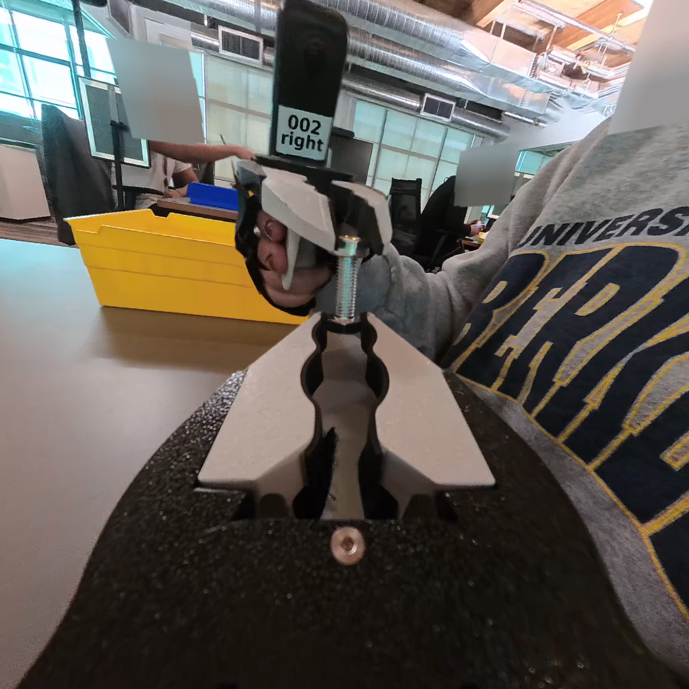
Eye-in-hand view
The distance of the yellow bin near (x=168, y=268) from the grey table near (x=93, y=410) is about 7.8 inches.
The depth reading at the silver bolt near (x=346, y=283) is 5.1 inches.
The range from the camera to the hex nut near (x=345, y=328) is 5.2 inches.
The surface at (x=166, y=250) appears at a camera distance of 13.4 inches.
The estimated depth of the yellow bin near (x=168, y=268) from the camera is 13.9 inches.
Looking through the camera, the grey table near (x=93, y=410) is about 8.5 inches away.
